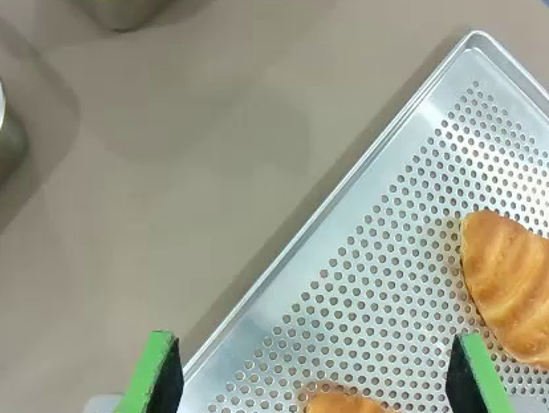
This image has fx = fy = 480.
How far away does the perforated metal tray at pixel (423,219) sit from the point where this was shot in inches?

10.9

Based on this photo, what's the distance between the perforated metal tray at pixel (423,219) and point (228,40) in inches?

6.3

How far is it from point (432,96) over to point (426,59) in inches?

1.1

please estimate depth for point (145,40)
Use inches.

10.7

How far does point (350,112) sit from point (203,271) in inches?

5.0

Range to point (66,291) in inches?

9.8

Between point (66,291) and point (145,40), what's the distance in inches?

6.0

